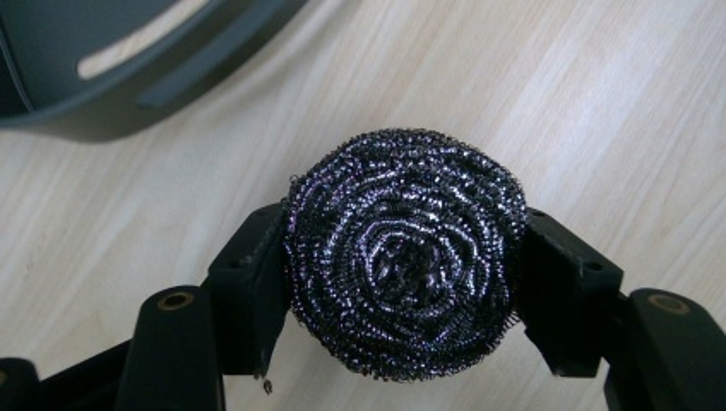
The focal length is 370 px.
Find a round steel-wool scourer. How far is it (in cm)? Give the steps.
Pixel: (406, 220)
Opposite edges: (286, 249), (517, 260)
Size in the image = √((517 − 286)² + (260 − 249)²) = 231 px
Real size ≈ 5.2 cm
Depth = focal length × real size ÷ size in the image = 370 × 5.2 ÷ 231 = 8.3 cm
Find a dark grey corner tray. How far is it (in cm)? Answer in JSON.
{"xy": [101, 107], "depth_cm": 11.4}
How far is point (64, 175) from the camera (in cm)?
15.0
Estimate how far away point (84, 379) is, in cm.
6.1
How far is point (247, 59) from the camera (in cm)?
14.5
